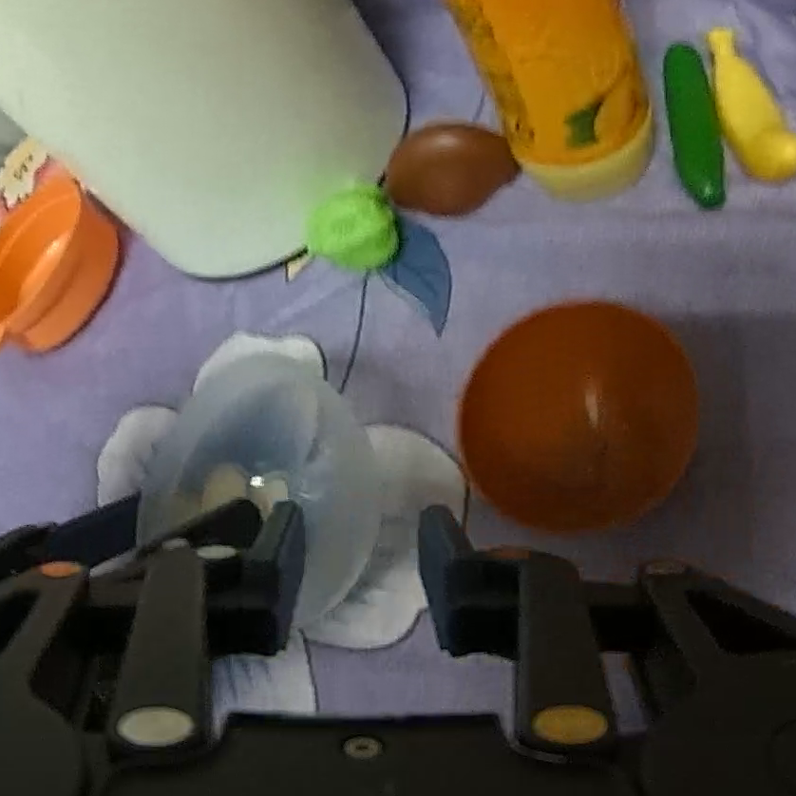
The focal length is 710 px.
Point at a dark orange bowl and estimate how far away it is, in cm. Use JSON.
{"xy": [577, 417], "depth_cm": 20.1}
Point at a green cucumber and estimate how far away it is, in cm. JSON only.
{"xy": [691, 123], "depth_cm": 22.3}
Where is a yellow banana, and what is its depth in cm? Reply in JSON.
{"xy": [752, 104], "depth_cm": 21.0}
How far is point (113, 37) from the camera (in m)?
0.208
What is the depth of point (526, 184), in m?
0.259
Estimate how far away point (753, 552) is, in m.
0.167
